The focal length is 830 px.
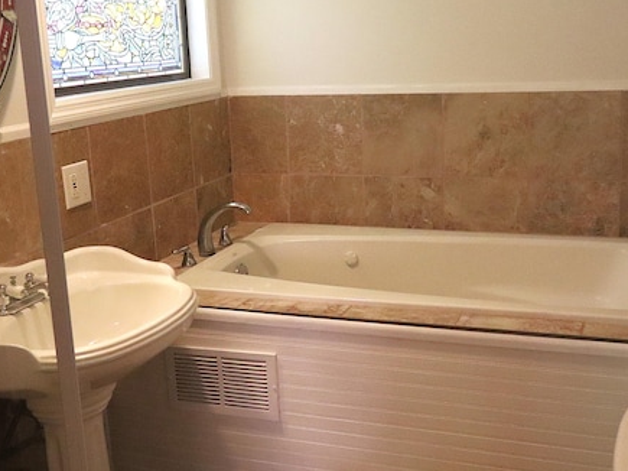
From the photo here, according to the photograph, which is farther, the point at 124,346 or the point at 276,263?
the point at 276,263

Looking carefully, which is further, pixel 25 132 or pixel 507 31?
pixel 507 31

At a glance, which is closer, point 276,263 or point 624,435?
point 624,435

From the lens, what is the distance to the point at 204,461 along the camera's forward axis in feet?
8.18

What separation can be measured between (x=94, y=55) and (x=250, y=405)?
120 cm

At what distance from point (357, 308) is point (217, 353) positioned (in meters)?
0.43

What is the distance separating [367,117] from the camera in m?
3.10

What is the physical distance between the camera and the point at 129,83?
2788mm

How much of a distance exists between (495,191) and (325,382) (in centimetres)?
109

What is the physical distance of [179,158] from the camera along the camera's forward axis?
2.94m

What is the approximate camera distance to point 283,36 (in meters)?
3.15

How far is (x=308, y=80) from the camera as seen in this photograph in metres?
3.15

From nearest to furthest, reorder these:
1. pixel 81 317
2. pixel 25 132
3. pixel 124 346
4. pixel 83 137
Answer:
pixel 25 132 → pixel 124 346 → pixel 81 317 → pixel 83 137

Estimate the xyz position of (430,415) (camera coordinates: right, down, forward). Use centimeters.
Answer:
(32, 49, 224)

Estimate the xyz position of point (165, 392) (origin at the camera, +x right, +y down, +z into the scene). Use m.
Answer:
(-0.44, 0.47, 2.49)

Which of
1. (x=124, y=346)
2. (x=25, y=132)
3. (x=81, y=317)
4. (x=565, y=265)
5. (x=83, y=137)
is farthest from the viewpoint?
(x=565, y=265)

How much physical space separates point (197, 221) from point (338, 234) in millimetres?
533

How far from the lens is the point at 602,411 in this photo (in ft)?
6.79

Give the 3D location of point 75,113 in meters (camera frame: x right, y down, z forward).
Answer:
(-0.69, -0.35, 2.39)

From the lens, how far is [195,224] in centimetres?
307

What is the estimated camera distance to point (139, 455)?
2565 mm

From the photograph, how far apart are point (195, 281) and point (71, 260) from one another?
473 millimetres

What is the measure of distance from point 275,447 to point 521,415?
717 millimetres
